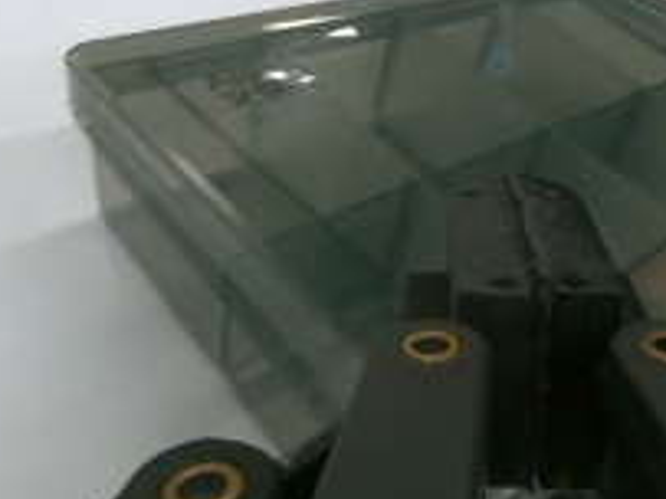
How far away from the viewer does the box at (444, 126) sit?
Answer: Approximately 17.7 cm
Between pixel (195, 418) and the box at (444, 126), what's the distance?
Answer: Approximately 9.0 cm
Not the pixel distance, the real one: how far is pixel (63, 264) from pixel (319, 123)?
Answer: Approximately 7.1 cm
